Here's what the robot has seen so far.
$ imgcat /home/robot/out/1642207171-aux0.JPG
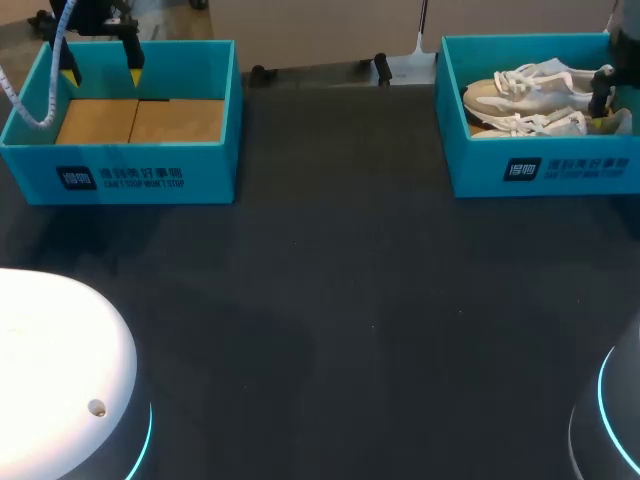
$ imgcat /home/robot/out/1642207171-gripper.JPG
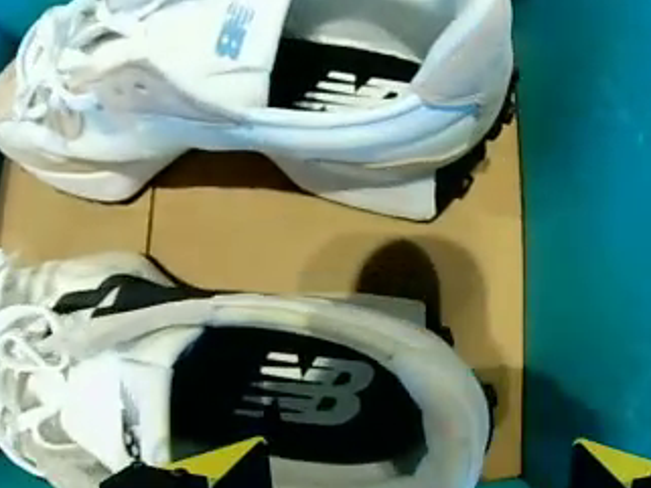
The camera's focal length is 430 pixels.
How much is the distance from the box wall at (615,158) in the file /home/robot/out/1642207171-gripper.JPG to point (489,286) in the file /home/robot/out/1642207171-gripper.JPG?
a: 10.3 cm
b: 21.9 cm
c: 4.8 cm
a

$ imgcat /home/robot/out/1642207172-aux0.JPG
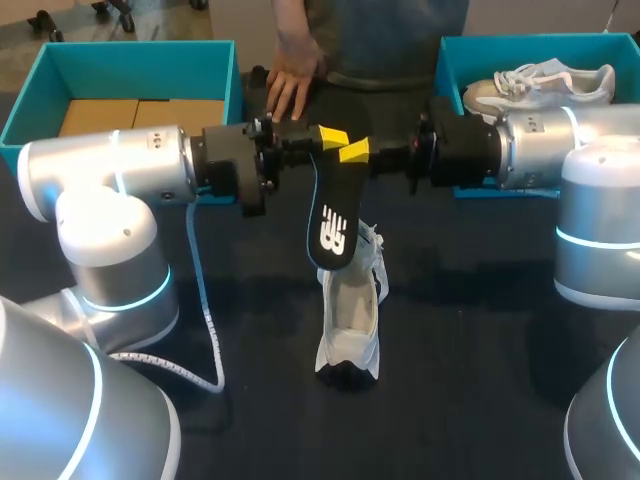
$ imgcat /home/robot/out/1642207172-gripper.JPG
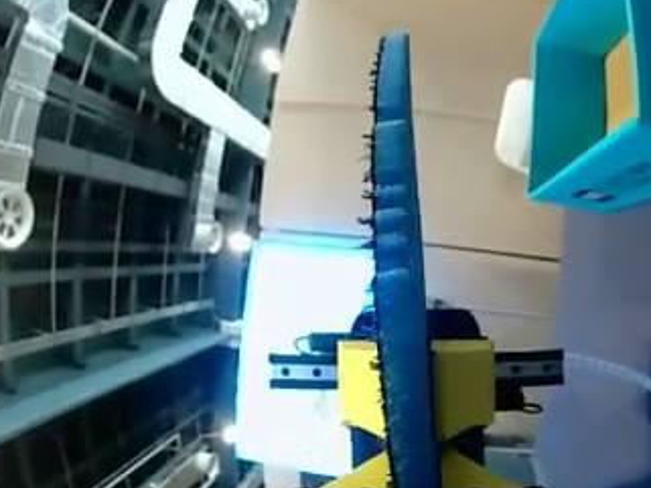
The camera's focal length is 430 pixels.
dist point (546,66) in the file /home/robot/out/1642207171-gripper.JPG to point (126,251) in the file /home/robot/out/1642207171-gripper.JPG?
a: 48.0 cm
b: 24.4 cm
b

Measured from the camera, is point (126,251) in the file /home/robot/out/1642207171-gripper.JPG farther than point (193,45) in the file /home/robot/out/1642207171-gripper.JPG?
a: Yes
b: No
a

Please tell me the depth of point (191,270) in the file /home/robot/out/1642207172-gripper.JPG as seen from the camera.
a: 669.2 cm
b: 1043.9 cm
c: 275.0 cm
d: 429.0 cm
a

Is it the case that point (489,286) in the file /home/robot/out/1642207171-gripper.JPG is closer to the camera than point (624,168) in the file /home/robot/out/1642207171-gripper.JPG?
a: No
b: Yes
a

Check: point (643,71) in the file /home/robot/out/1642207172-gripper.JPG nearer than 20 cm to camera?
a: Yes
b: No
b

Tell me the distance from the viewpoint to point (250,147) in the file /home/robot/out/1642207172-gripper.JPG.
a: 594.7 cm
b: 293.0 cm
a

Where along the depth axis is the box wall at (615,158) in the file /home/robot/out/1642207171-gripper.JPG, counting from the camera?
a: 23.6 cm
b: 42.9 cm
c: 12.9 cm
c

